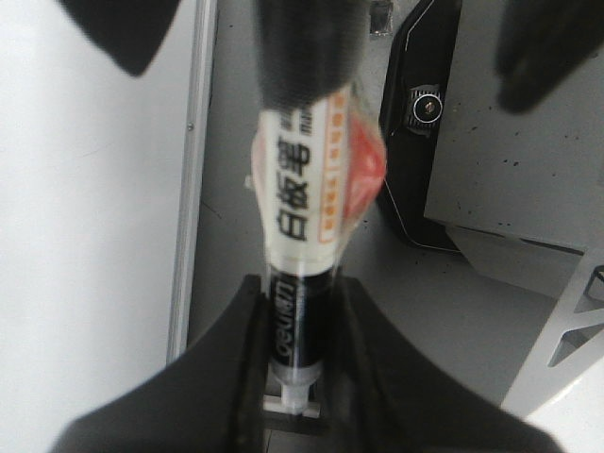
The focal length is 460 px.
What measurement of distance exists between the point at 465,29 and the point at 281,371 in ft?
2.522

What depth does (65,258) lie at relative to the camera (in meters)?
0.286

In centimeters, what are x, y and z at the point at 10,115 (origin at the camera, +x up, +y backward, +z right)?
(4.8, -24.7, -15.4)

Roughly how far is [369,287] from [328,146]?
3.086 ft

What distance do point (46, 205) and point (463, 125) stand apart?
0.629 metres

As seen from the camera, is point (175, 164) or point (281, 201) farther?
point (175, 164)

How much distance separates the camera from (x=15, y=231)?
10.19 inches

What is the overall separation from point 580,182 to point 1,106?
0.536 metres

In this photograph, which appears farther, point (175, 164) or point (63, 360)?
point (175, 164)

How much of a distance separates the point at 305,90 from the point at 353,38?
12 millimetres

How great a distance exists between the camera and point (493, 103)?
669 mm

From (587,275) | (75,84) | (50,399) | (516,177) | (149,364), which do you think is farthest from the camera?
(516,177)

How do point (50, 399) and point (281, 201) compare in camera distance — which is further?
point (50, 399)

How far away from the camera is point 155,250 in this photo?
343 millimetres

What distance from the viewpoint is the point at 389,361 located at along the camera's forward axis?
8.0cm

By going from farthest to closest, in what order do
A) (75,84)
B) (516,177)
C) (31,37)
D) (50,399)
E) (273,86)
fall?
(516,177) > (50,399) > (75,84) > (31,37) > (273,86)

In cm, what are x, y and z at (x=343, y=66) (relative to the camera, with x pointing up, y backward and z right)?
(2.5, -8.4, 0.7)

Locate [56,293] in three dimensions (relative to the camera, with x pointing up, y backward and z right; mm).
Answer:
(-54, -285, -151)

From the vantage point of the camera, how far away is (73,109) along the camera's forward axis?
27.2 centimetres

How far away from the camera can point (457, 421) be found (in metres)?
0.063

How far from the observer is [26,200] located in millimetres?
261

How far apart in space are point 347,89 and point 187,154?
0.925 feet

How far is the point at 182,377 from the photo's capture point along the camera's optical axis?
7.3 cm
